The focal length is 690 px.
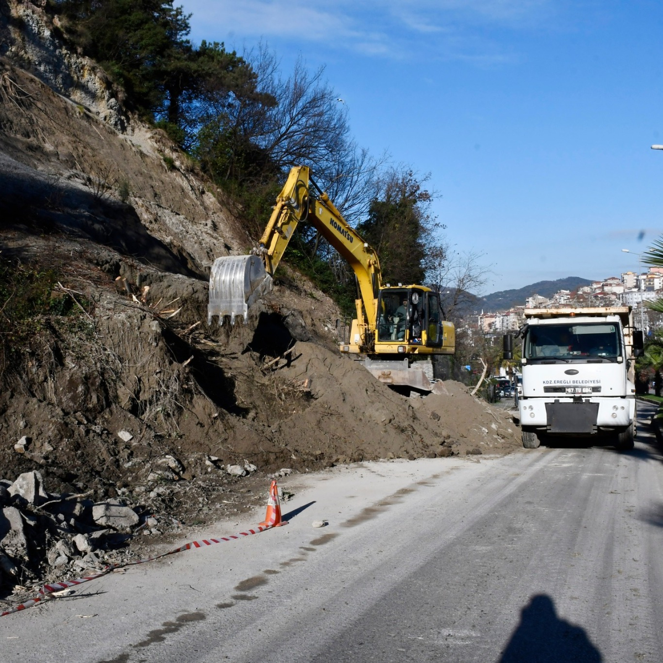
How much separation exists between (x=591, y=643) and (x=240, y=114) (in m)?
29.7

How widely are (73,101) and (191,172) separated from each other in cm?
511

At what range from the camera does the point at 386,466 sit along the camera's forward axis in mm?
12453

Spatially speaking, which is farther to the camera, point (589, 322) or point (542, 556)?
point (589, 322)

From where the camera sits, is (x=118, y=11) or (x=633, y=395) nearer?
(x=633, y=395)

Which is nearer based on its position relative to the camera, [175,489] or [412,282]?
[175,489]

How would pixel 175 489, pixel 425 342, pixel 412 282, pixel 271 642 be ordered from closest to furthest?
pixel 271 642 < pixel 175 489 < pixel 425 342 < pixel 412 282

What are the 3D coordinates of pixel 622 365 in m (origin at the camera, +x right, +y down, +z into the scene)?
(6.09, 0.71, 14.52)

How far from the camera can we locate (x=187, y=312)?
570 inches

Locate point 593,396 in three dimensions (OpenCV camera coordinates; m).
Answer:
(5.50, 1.37, 14.61)

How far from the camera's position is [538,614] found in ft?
17.3

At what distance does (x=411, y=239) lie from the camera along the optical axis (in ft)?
124

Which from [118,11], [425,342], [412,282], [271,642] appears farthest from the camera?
[412,282]

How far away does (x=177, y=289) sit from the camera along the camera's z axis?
47.9ft

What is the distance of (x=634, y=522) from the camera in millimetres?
8250

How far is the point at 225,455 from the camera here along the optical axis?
10.9 meters

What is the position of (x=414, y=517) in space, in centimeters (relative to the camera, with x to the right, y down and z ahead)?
(102, 227, 848)

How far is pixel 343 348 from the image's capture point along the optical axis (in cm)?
1936

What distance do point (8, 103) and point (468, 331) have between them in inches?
1284

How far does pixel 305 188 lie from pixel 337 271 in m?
18.8

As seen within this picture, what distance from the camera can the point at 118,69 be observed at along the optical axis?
90.9 ft

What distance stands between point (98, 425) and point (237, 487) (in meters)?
2.19

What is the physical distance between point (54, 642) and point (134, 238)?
45.3ft
